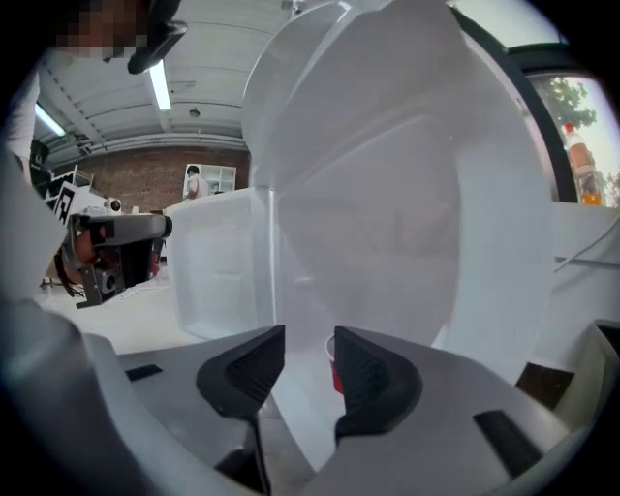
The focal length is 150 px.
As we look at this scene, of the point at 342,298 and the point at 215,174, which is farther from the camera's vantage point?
the point at 215,174

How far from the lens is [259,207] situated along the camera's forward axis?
243mm

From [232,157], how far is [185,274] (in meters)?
3.55

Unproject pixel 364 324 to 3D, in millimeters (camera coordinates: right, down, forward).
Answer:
(107, 144, 260)

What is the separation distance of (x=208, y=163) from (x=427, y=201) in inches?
148.99

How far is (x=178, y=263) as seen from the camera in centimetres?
30.6

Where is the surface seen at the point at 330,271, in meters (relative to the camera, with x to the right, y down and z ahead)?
(0.041, 0.043, 0.292)

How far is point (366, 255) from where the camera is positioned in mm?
266

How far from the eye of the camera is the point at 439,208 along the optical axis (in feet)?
0.55

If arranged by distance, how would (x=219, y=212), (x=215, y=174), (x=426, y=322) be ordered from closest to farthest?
1. (x=426, y=322)
2. (x=219, y=212)
3. (x=215, y=174)

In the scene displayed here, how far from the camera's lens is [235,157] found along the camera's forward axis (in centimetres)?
277.8

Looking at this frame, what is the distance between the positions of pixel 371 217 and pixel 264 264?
21.2 cm

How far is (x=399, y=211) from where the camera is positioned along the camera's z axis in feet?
0.70

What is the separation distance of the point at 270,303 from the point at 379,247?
0.23m

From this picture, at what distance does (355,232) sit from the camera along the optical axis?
10.79 inches

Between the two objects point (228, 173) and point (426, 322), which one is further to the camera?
point (228, 173)

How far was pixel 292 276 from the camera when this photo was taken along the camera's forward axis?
30.1 cm
